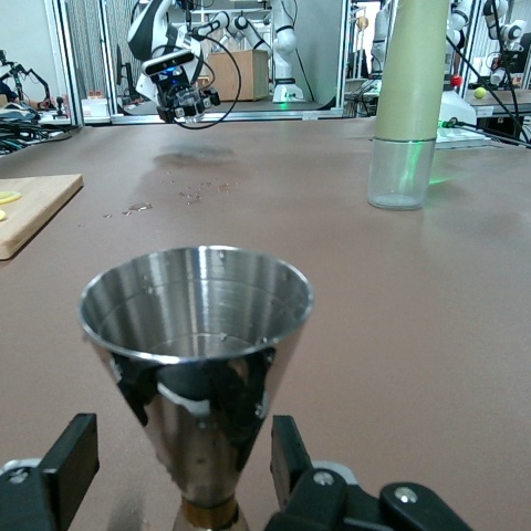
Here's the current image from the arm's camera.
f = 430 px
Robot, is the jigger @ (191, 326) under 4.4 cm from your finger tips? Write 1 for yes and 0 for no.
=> 0
